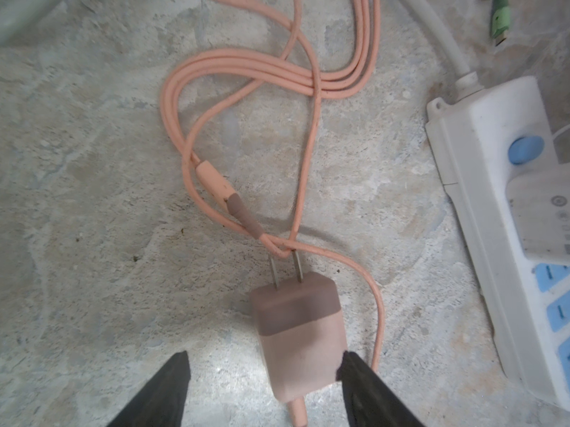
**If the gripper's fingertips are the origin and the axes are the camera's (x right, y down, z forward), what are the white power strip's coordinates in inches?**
[6.3, -0.3, 1.7]

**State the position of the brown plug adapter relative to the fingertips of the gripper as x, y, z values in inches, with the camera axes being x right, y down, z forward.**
[0.6, -0.6, 0.6]

